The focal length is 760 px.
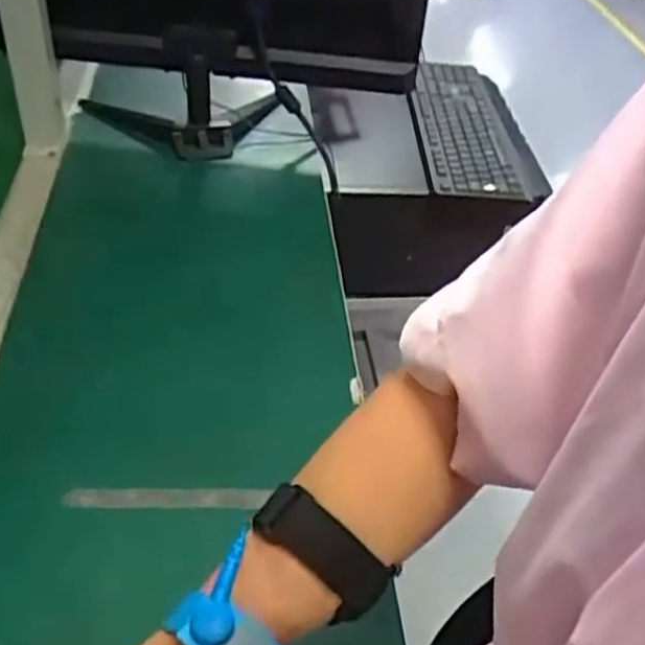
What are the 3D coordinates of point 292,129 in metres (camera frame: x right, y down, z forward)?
(-0.039, -0.250, 0.979)

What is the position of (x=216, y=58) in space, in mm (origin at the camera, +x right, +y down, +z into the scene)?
(-124, -311, 890)

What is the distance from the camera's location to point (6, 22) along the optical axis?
0.803 m

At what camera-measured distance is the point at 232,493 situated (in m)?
0.545

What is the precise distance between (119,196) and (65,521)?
1.369 ft

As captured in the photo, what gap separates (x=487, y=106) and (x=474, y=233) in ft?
0.886

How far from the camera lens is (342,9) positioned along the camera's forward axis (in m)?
0.797

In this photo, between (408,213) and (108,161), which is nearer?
(108,161)

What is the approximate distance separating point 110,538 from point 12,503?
0.239 ft

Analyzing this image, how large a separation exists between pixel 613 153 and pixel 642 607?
15.5cm

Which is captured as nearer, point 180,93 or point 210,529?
point 210,529

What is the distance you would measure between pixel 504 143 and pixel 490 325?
3.117 ft

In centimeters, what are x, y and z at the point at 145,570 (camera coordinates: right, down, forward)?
(-12.0, 16.8, 51.9)

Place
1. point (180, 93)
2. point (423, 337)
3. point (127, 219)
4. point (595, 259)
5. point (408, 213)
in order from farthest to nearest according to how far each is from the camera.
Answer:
1. point (408, 213)
2. point (180, 93)
3. point (127, 219)
4. point (423, 337)
5. point (595, 259)

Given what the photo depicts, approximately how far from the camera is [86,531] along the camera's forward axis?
52.3cm

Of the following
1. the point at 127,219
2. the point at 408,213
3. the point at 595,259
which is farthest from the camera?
the point at 408,213

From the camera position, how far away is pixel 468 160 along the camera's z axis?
1.138 m

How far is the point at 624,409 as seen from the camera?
0.731ft

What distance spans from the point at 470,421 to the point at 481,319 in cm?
4.2

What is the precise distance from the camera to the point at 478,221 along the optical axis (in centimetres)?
109.9

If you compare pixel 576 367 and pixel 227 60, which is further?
pixel 227 60

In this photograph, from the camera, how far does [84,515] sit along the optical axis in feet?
1.729

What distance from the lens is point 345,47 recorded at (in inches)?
34.09
